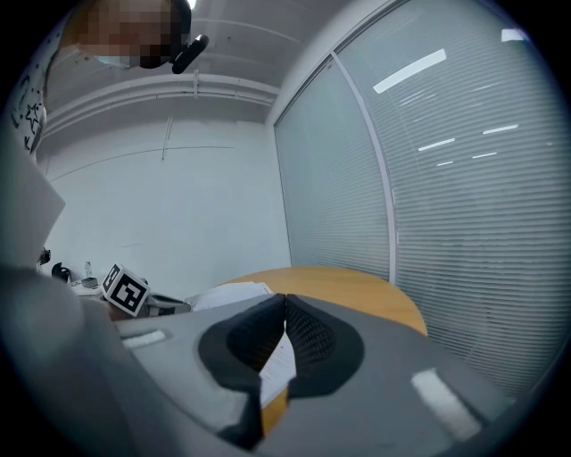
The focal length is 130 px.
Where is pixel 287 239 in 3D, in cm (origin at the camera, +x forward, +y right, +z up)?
(157.0, 0.7, -14.7)

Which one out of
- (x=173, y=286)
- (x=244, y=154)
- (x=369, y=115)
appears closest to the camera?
(x=369, y=115)

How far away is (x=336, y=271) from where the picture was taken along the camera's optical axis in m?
0.799

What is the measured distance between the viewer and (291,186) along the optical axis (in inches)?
55.60

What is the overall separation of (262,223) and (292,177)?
67.7 cm

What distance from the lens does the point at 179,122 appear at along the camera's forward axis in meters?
1.270

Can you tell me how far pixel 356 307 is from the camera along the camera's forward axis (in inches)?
16.47

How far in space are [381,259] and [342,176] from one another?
58.7 cm

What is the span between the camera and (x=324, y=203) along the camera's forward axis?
1033mm

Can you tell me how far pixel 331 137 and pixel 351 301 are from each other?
1.050m

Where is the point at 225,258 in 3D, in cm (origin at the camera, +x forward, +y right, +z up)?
(144.4, -70.9, -35.8)

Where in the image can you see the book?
[234,294]

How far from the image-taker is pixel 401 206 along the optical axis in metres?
0.548

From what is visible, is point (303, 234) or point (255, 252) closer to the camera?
point (303, 234)

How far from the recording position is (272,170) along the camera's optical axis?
171.6 cm

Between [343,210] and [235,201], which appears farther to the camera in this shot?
[235,201]

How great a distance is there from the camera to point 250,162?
168.8 cm

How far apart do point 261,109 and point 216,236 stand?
2.211 meters
